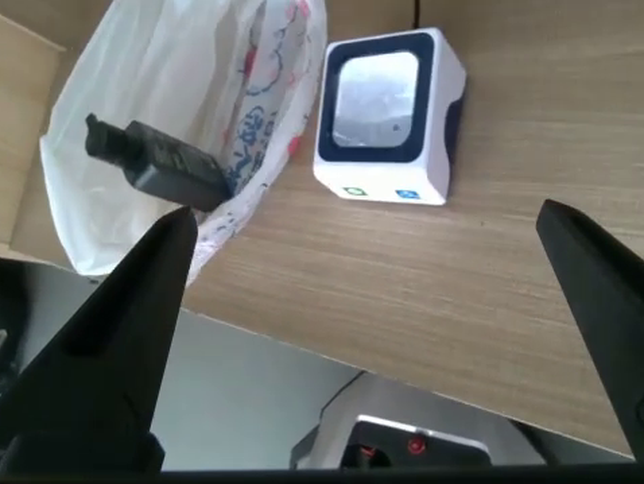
Sweeping the white barcode scanner seen at 394,74 away from the dark bottle seen at 170,169 means moving it which way in the image, right or left?
A: left
B: right
Answer: B
After swapping the positions of the white barcode scanner seen at 394,74 and the dark bottle seen at 170,169 in an editor, which side of the dark bottle seen at 170,169 is the white barcode scanner seen at 394,74 on, left or right?
A: right
B: left
Answer: B
